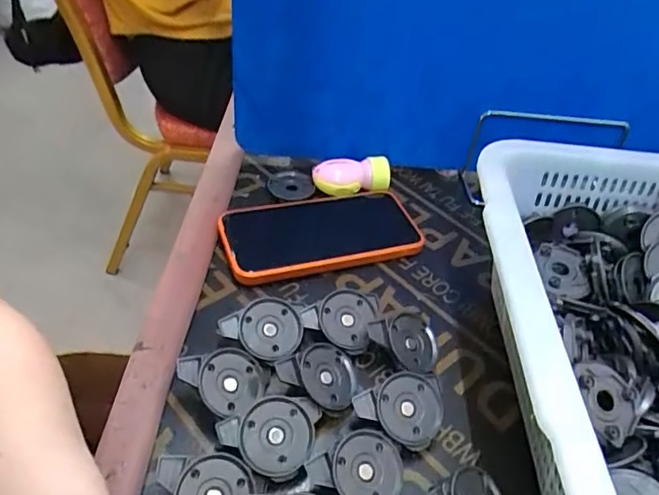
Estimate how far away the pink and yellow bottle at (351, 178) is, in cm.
50.9
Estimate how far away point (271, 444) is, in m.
0.31
